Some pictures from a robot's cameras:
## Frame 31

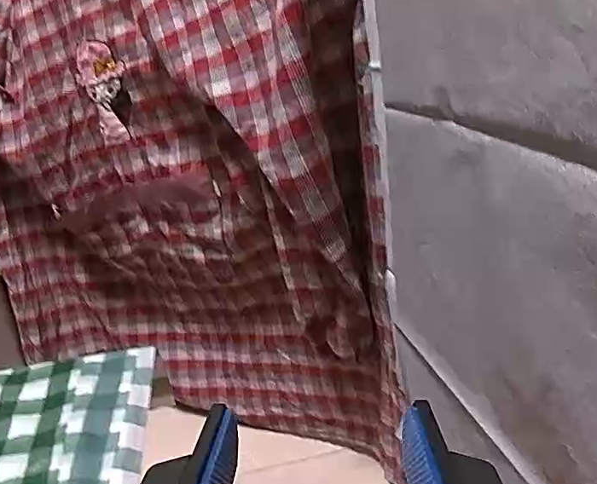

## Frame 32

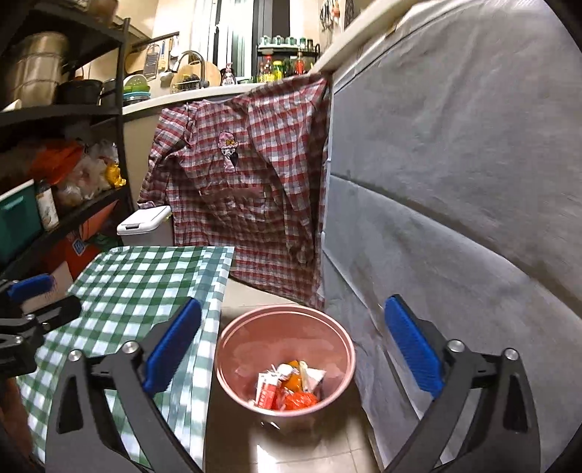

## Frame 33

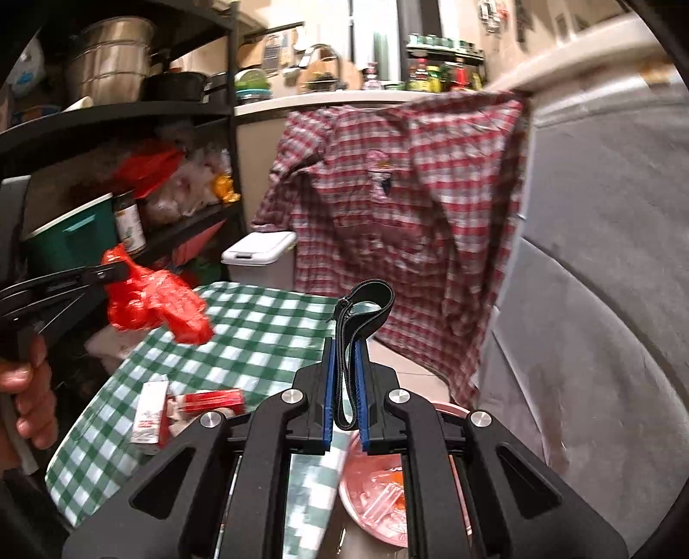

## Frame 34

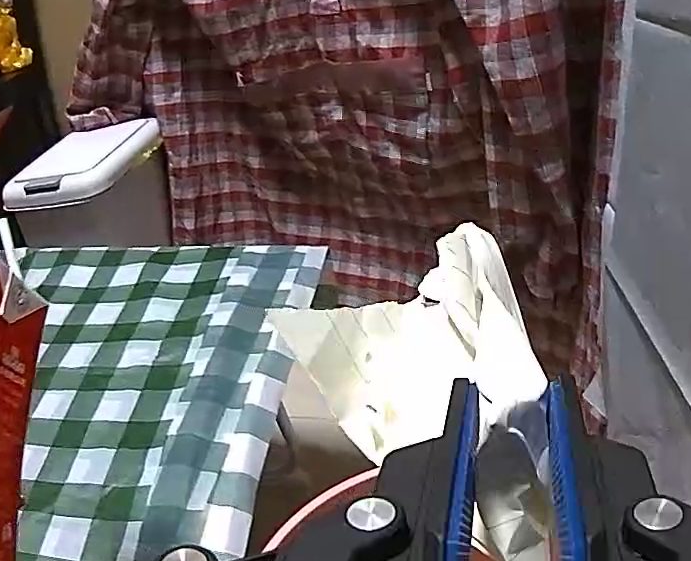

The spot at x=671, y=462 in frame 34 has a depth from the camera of 0.318 m.
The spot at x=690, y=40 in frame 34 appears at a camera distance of 0.267 m.
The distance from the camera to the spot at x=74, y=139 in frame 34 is 0.880 m.
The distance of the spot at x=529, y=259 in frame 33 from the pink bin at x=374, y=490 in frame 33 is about 0.523 m.
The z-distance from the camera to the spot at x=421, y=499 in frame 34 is 0.084 m.
